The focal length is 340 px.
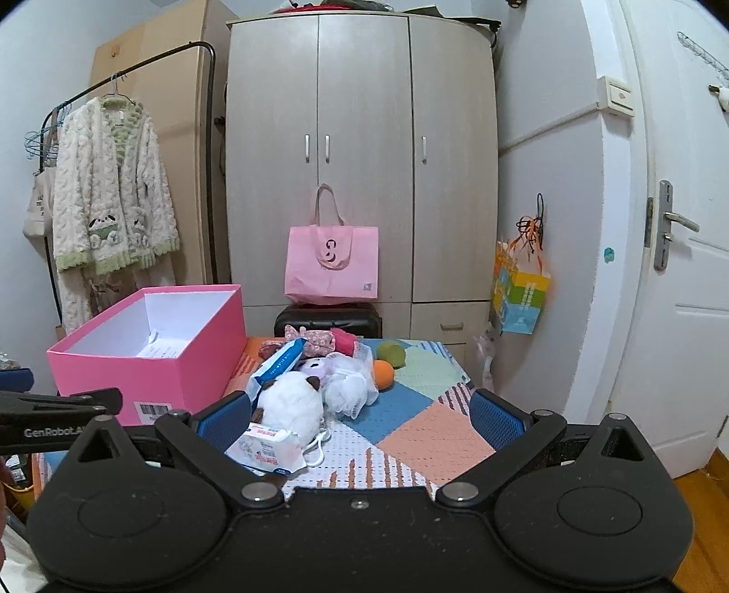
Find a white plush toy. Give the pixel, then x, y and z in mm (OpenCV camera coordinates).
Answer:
(292, 404), at (-66, 86, 325)

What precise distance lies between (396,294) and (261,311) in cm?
53.6

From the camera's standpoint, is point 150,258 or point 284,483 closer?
point 284,483

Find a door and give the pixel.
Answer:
(684, 274)

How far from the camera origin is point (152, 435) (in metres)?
0.076

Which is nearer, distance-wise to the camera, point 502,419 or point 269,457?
point 502,419

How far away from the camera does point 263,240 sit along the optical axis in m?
1.219

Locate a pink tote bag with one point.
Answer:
[333, 265]

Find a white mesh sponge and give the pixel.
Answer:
(349,392)

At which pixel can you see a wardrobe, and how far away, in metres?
(360, 160), 1.147 metres

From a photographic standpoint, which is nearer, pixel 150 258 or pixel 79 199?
pixel 79 199

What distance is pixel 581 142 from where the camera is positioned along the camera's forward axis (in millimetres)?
640

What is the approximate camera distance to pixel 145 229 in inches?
42.88

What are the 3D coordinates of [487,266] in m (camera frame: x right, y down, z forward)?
(0.522, -0.207, 1.311)

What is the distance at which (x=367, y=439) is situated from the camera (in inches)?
14.16

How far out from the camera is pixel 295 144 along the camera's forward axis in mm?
1112

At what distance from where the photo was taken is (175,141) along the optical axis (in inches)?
45.43

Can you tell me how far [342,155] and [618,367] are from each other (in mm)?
1125

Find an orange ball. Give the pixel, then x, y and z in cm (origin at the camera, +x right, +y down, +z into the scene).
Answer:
[383, 374], at (3.2, 7.6, 44.4)

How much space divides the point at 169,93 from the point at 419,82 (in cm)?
106.1

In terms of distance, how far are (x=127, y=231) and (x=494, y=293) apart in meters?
1.323

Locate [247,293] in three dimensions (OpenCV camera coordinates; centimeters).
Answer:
(-43.7, -9.1, 128.2)

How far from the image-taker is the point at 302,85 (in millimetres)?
1035
